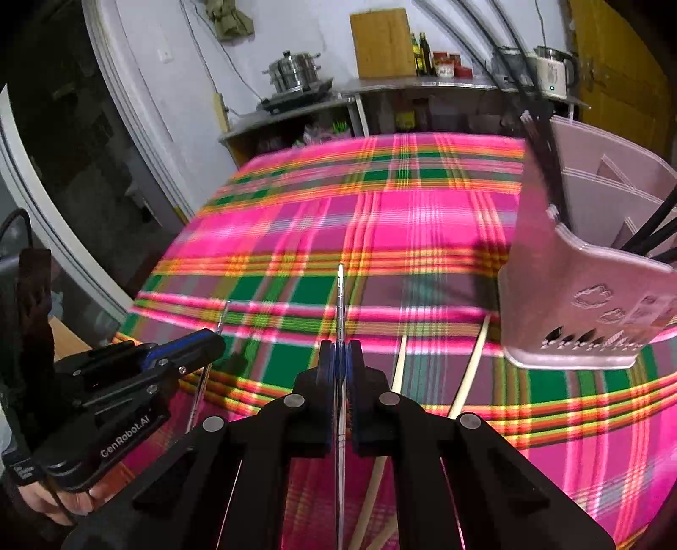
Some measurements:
Q1. In three-dimensional space, how far apart are point [136, 228] and point [235, 249]?
A1. Roughly 308.7 cm.

Q2. From where this photo was taken, how far away is point [136, 228]?
A2. Somewhere near 234.6 cm.

Q3. Depth of point [457, 139] from the viewer?
A3. Its depth is about 39.4 cm.

Q4. how far away is point [510, 207] from the camera in this shot
A4. About 24.4 cm from the camera.

Q5. How far back from the lens is point [235, 249]?
A5. Its depth is about 31.8 cm.

Q6. What is the depth value of point [127, 244]?
A6. Depth: 225.1 cm.

Q7. How far is point [363, 76] from where the picture was taken?
A7. The camera is 111.3 cm from point [363, 76].

